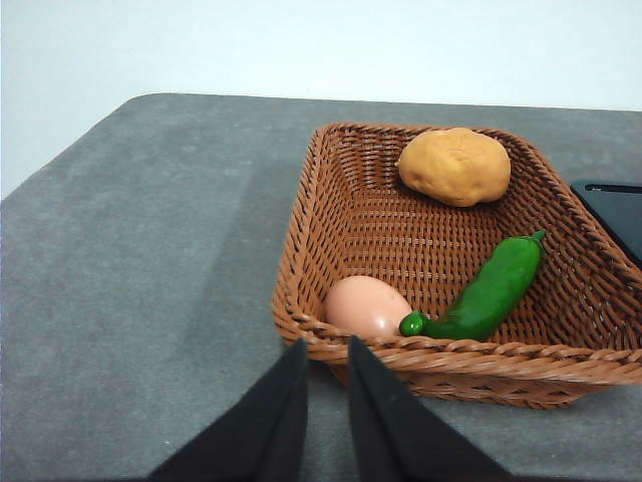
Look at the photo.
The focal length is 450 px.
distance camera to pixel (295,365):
10.4 cm
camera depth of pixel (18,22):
63.0 cm
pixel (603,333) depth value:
24.4 cm
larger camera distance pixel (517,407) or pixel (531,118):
pixel (531,118)
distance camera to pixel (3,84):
67.2 cm
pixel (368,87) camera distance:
70.1 cm
